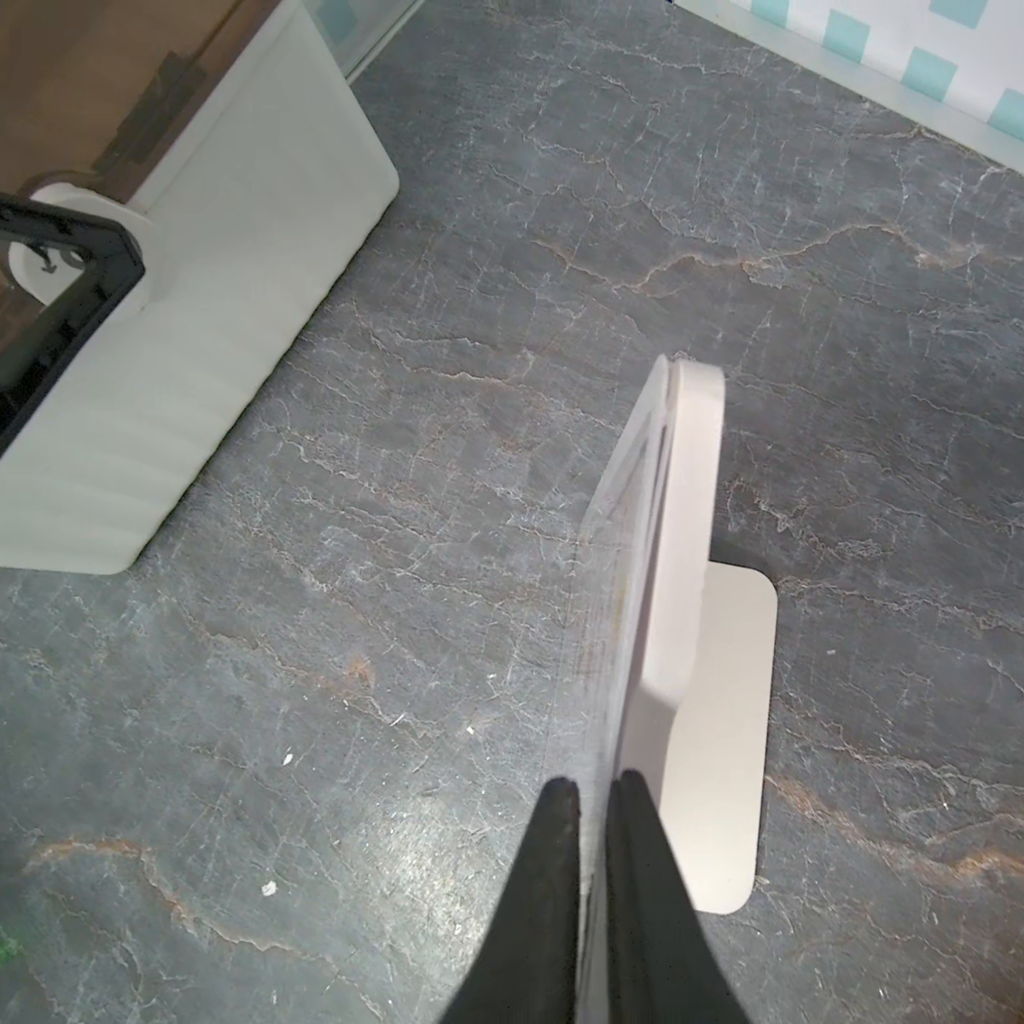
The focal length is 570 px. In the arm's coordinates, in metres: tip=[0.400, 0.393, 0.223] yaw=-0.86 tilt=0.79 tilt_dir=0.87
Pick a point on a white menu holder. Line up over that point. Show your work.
White menu holder: at (643, 666)
Where the gripper would land: (659, 739)
Error right in the image: about 0.010 m (measured in the arm's xy plane; from this camera angle, the point appears left of the landing spot)
Error up in the image: about 0.023 m
Image right, in the arm's axes = (cos(yaw), sin(yaw)) = (cos(-0.86), sin(-0.86)) = (0.652, -0.758)
Image up, in the arm's axes = (-sin(yaw), cos(yaw)) = (0.758, 0.652)
Move = error right * image right + error up * image up = 0.010 * (0.652, -0.758) + 0.023 * (0.758, 0.652) = (0.024, 0.007) m
Target = tip + move = (0.400, 0.393) + (0.024, 0.007) = (0.424, 0.400) m
Distance to move = sqrt(0.024^2 + 0.007^2) = 0.025 m
Already lined up (within 0.02 m)? 0.025 >= 0.02, so no
